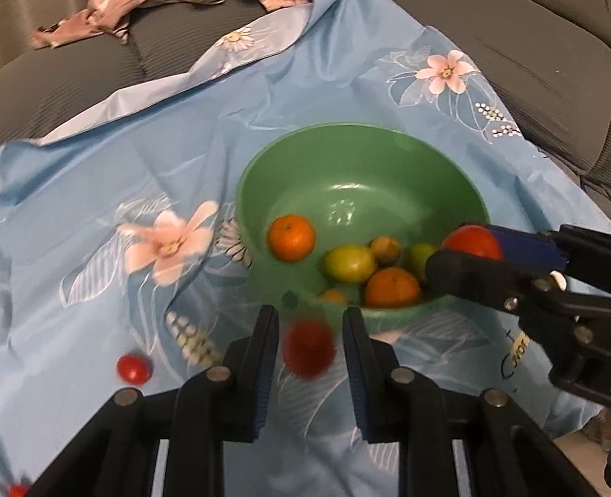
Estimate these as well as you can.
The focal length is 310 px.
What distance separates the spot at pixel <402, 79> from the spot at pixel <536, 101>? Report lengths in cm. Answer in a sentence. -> The distance separating the spot at pixel <402, 79> and the spot at pixel <536, 101> is roughly 28.6 centimetres.
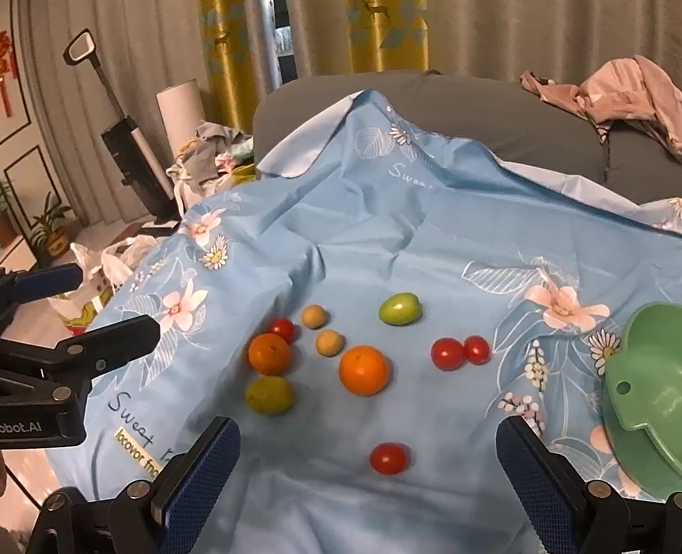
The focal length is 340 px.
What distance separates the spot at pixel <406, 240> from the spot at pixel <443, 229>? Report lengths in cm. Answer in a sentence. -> The distance separating the spot at pixel <406, 240> and the spot at pixel <443, 229> is roughly 7.6 centimetres.
